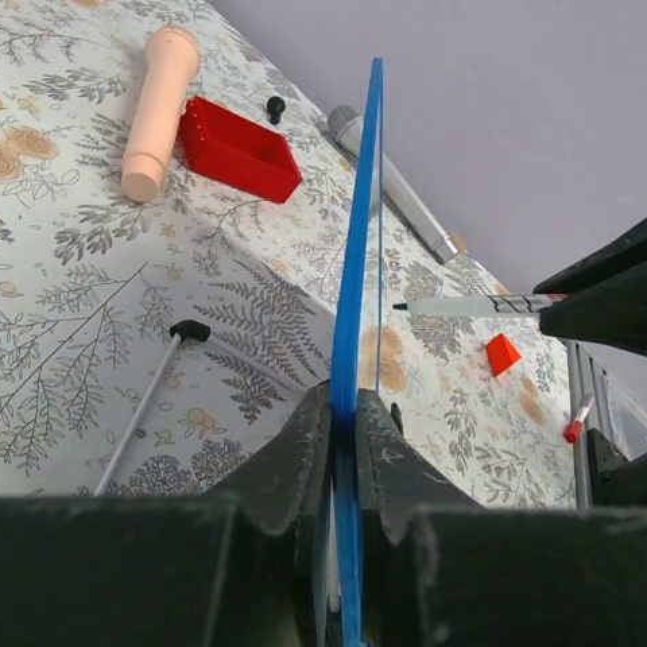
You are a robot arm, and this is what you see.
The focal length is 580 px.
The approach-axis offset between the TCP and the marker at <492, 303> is 90 mm.
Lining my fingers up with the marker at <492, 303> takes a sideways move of 64 mm to the right.
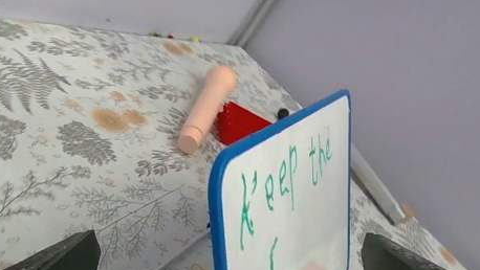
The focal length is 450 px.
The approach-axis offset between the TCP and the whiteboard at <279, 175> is 110 mm.
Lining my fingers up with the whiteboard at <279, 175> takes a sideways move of 31 mm to the right.
